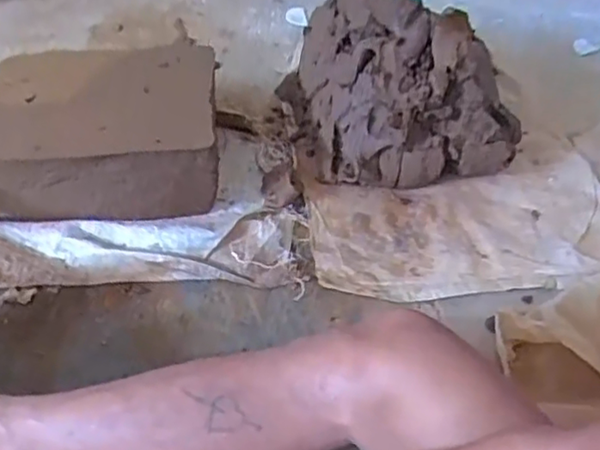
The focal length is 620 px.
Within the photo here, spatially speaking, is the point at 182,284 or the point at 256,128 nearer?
the point at 182,284

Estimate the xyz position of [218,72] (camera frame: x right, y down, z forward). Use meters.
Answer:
(-0.148, -0.274, 1.149)

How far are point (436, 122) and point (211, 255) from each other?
0.351 meters

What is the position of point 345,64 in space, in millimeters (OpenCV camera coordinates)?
(65, -229, 916)

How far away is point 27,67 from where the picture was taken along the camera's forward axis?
0.864 m

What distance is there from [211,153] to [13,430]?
1.367 feet

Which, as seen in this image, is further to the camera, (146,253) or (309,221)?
(309,221)

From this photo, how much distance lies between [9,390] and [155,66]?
1.587 feet

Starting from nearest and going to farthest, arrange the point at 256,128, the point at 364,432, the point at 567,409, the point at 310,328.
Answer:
the point at 364,432
the point at 567,409
the point at 310,328
the point at 256,128

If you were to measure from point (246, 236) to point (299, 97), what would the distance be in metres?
0.314

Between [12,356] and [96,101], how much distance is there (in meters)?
0.354

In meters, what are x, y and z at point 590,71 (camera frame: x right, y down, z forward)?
(0.541, -0.282, 1.211)

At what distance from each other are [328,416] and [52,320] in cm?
40.2

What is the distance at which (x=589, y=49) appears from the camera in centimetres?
127.1

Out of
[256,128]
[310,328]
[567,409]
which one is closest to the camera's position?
[567,409]

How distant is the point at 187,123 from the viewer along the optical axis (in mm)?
810

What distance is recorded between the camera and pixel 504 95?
3.580 ft

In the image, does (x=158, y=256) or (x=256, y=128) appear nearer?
(x=158, y=256)

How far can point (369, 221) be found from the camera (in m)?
0.872

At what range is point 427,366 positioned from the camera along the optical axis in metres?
0.459

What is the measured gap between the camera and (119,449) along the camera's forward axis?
1.598 ft

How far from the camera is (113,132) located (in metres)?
0.788

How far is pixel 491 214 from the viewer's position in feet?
2.970
